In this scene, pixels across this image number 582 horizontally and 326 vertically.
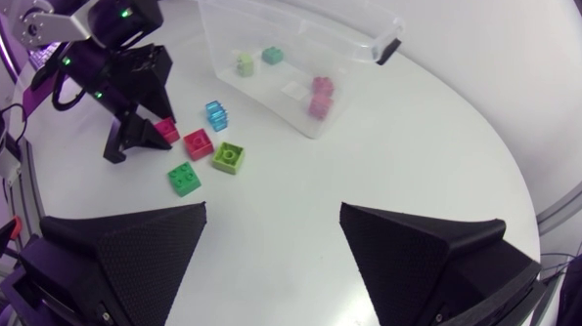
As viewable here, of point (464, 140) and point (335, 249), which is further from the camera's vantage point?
point (464, 140)

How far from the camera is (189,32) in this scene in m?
0.464

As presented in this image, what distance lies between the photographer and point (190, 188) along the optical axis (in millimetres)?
255

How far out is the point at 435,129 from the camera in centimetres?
39.5

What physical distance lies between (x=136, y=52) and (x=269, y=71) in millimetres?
171

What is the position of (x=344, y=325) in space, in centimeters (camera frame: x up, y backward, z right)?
(-19.0, -20.3, 6.6)

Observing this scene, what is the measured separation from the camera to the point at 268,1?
13.73 inches

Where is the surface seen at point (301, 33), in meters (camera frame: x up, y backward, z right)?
(0.121, -0.184, 0.012)

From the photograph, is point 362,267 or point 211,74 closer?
point 362,267

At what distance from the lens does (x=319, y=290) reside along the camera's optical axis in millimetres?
223

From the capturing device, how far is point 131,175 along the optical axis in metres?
0.256

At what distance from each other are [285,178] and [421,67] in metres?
0.552

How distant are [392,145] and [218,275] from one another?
1.060 feet

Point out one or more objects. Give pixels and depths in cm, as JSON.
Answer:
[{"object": "container", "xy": [294, 27], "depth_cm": 18.3}]

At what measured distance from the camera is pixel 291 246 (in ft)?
0.810

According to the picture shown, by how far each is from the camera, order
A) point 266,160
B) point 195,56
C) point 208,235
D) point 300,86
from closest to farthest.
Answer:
point 208,235
point 300,86
point 266,160
point 195,56

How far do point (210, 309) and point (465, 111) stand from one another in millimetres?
695

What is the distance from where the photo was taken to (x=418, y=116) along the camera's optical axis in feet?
1.327
